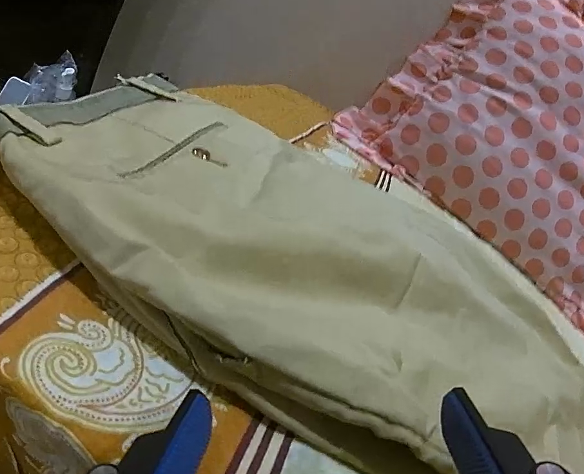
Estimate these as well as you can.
Input: Is the spot at pixel x=410, y=359 set back farther from the camera than the spot at pixel x=159, y=415? (yes/no)
Output: yes
Input: What is the direct line distance between the spot at pixel x=240, y=347 and the pink polka-dot pillow located at x=575, y=186? Give it in mm. Don't guess: give none if it isn't shown.
Output: 517 mm
